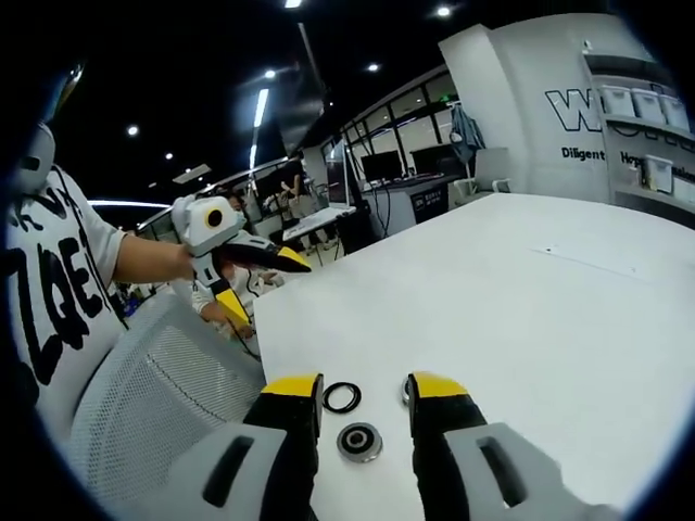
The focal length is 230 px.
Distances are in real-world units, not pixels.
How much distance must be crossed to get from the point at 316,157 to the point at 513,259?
4817 millimetres

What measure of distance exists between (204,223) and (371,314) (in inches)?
11.65

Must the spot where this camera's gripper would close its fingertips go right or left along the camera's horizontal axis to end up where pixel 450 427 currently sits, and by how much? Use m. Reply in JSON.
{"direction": "right", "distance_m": 0.029}

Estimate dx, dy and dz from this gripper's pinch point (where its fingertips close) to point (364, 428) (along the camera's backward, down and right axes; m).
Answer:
(-0.054, 0.092, 0.002)

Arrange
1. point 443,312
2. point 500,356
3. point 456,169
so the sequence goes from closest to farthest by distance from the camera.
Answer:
point 500,356 < point 443,312 < point 456,169

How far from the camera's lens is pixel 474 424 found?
0.195 feet

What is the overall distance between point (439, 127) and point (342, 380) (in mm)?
3704

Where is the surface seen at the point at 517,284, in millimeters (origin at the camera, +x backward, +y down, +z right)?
(-327, 32, 274)

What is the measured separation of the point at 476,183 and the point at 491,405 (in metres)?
2.387

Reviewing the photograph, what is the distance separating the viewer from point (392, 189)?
2.162 meters

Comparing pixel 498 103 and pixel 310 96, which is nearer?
pixel 310 96

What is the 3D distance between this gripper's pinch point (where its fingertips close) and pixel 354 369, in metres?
0.171

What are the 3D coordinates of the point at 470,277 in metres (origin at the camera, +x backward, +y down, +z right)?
(-0.399, 0.020, 0.213)

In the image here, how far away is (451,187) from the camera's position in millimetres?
2109

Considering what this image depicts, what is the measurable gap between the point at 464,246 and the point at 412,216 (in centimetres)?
170.0

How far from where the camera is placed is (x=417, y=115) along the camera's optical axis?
309.4 cm

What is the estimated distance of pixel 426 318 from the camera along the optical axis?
13.19 inches

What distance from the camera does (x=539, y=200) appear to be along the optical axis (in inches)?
28.15

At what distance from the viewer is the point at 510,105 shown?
56.04 inches

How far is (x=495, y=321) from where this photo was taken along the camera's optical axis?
274 millimetres

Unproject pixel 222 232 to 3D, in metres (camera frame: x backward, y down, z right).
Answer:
(-0.268, -0.045, -0.183)

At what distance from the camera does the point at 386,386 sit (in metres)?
0.241

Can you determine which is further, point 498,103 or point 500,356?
point 498,103

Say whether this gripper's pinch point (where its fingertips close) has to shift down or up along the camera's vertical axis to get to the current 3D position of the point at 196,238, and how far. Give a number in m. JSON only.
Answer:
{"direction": "up", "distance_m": 0.098}

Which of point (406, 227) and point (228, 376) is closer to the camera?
point (228, 376)

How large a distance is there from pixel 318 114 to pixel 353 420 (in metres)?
0.676

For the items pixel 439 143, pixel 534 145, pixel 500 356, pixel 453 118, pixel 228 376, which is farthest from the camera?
pixel 439 143
